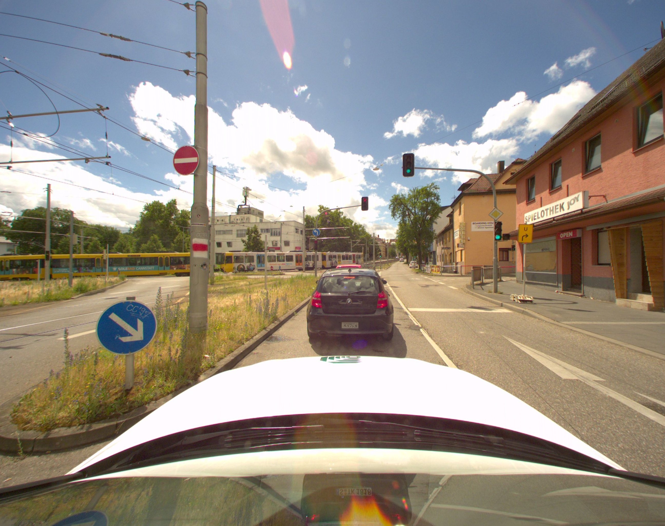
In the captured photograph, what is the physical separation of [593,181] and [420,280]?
12.6 metres

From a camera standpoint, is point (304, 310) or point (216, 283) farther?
point (216, 283)

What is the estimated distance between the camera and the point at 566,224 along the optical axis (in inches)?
390

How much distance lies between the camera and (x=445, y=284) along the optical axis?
16415mm

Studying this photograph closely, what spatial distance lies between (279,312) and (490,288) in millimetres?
11027

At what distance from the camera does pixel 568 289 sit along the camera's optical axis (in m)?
10.9

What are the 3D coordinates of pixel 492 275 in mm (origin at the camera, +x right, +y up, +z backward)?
(10315, -910, -16548)

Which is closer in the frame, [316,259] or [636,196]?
[636,196]

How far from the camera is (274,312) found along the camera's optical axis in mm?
6381

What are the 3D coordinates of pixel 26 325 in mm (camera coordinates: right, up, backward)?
(-8135, -1638, -6523)

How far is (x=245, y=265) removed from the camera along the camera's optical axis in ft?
130

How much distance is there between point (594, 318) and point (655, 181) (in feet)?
15.1

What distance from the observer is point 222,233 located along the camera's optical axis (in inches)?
2967

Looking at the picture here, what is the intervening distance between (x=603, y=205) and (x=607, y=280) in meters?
2.61

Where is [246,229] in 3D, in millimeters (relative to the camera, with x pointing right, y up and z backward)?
(-22702, 7854, -62436)

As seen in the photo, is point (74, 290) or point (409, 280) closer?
point (74, 290)

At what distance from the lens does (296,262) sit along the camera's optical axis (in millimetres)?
45551

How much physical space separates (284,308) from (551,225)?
37.1 ft

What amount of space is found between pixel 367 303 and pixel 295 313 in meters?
3.51

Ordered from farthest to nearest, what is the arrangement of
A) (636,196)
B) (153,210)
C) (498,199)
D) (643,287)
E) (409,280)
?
(153,210) → (498,199) → (409,280) → (643,287) → (636,196)

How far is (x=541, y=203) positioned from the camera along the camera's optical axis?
12732mm

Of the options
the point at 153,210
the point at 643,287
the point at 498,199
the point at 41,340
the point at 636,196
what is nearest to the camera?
the point at 41,340

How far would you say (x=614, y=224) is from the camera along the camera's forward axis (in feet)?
27.4
